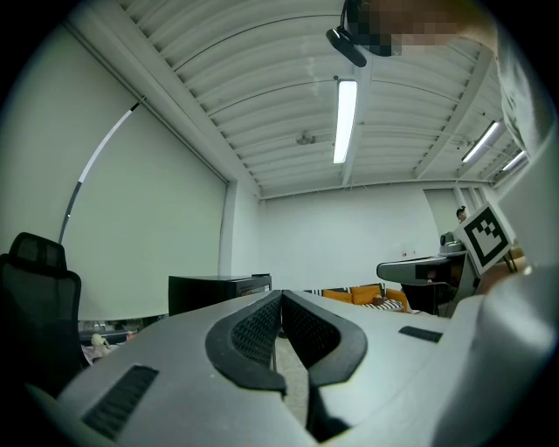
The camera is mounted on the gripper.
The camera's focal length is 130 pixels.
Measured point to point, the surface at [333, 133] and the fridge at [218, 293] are 2.33 meters apart.
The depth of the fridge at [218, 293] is 0.41 meters.
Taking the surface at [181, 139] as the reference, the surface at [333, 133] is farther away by 0.47 meters.
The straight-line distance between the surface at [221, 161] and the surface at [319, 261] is 2.47 meters.
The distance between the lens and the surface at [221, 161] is 1.78 meters.
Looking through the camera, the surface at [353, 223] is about 2.55 meters away.
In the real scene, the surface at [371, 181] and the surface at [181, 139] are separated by 3.48 meters, point to point.
